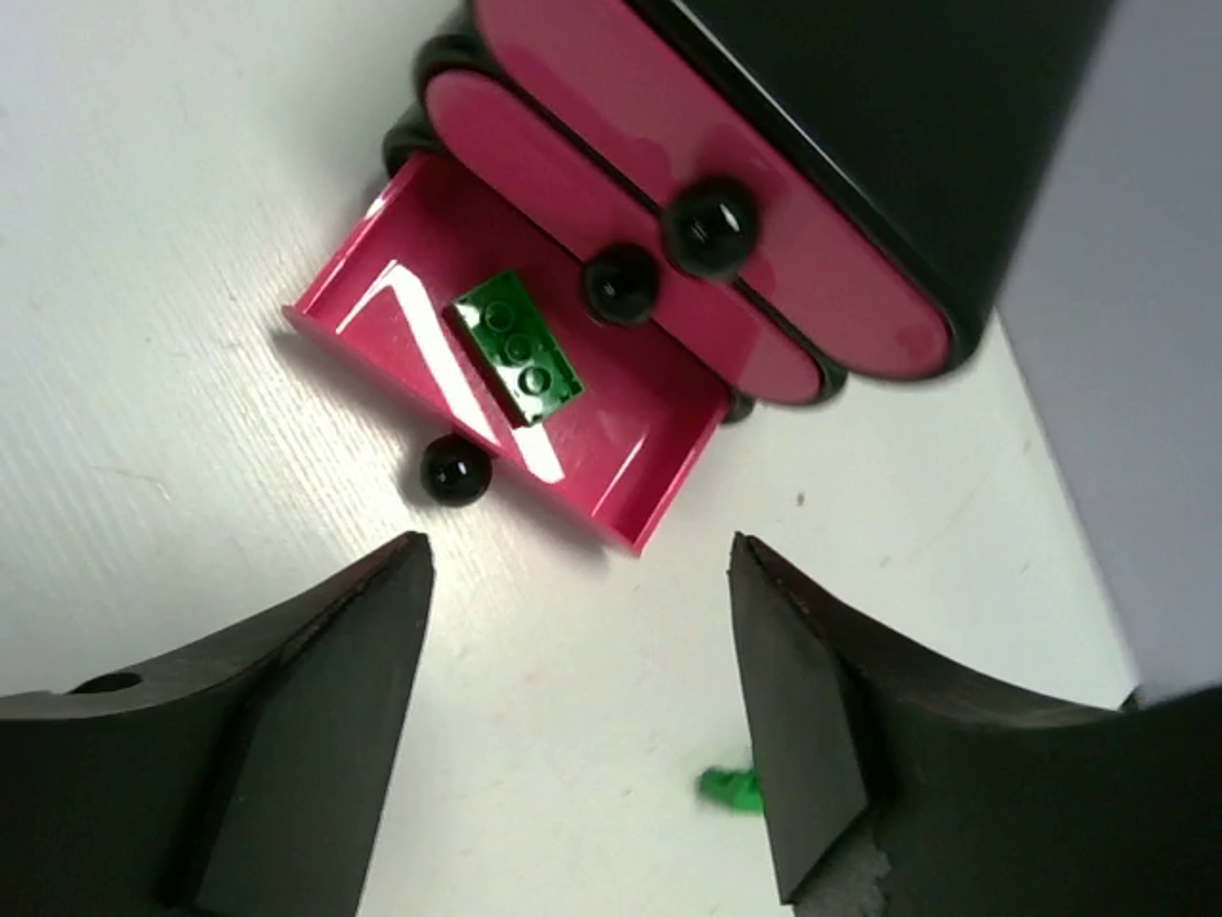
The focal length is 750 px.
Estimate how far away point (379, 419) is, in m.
0.321
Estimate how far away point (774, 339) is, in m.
0.273
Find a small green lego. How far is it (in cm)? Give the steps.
Location: (499, 316)
Edges: (479, 287), (553, 412)
Apparent size = sqrt((553 - 479)^2 + (412 - 287)^2) = 145 px
Physical size: about 6.3 cm
Distance from the camera = focal length * physical size / apparent size = 750 * 6.3 / 145 = 32.6 cm
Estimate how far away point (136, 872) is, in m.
0.063
